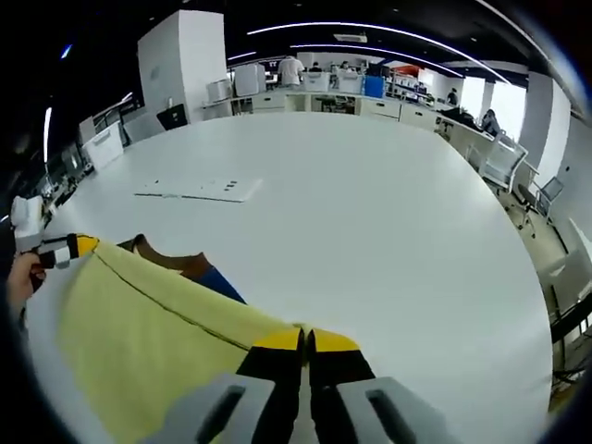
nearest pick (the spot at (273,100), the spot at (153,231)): The spot at (153,231)
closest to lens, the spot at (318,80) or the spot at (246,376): The spot at (246,376)
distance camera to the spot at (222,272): 15.8 centimetres
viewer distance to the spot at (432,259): 15.9 centimetres
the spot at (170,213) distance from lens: 22.5 centimetres
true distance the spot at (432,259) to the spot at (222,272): 19.6 centimetres
